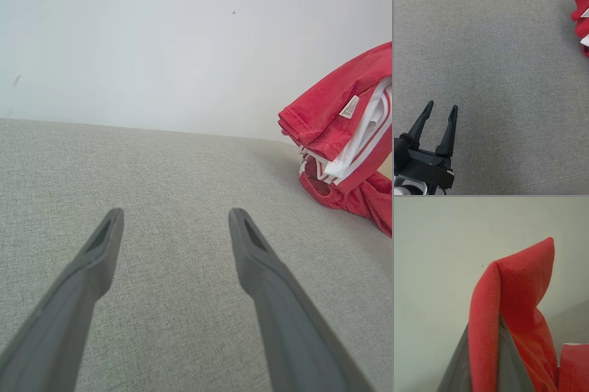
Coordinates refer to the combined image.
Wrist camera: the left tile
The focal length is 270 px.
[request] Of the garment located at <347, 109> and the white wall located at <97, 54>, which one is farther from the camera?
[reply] the white wall
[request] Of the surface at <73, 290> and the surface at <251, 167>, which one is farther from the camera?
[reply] the surface at <251, 167>
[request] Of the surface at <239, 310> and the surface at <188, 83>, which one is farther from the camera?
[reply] the surface at <188, 83>
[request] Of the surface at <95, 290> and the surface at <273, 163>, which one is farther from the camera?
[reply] the surface at <273, 163>
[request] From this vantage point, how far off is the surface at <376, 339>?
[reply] roughly 9.5 in
